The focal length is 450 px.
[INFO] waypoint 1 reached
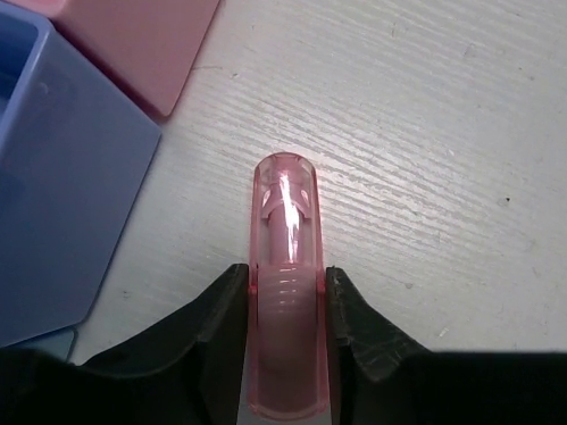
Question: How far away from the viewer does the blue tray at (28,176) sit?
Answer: about 96 mm

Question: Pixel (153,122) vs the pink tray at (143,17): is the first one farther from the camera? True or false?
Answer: true

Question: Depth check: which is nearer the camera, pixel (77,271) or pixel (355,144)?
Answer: pixel (77,271)

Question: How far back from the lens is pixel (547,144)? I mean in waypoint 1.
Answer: about 152 mm

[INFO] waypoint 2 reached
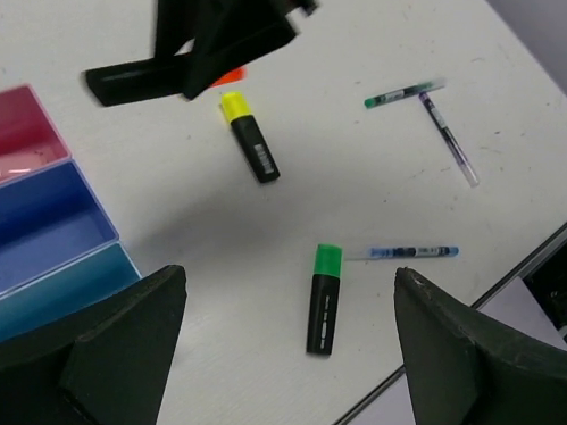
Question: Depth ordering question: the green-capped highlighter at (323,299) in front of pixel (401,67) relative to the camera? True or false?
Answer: true

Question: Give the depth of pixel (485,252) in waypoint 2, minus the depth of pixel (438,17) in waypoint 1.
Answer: 355 mm

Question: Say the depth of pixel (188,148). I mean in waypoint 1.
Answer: about 157 mm

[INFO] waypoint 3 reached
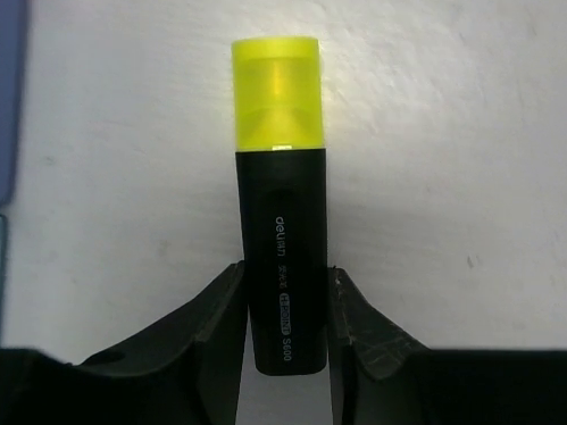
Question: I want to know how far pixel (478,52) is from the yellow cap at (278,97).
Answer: about 67 mm

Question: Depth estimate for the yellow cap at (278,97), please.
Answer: about 126 mm

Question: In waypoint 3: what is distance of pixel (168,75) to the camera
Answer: about 148 mm

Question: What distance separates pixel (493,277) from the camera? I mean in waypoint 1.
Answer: about 149 mm

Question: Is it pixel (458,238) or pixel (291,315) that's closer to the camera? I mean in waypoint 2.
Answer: pixel (291,315)

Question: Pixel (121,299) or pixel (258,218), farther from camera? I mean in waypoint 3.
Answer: pixel (121,299)

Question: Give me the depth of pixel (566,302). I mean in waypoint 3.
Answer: about 147 mm

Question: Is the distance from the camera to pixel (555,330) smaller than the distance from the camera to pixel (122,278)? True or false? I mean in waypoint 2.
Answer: false

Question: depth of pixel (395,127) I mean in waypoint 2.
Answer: about 552 mm

